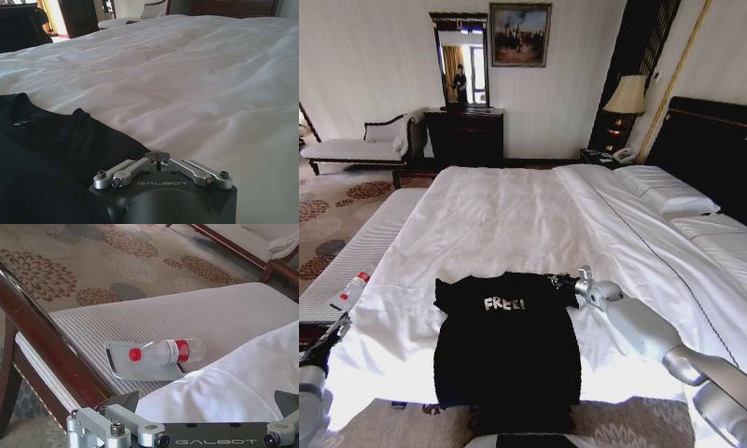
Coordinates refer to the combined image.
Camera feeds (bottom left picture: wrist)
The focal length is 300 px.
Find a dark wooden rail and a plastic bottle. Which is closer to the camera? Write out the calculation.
Dark wooden rail: at (32, 324), depth ≈ 51.0 cm
Plastic bottle: at (160, 353), depth ≈ 74.0 cm
Depths: 51.0 < 74.0
Answer: dark wooden rail
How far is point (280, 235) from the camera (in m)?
3.576
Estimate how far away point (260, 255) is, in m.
3.143
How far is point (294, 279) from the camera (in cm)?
178.4
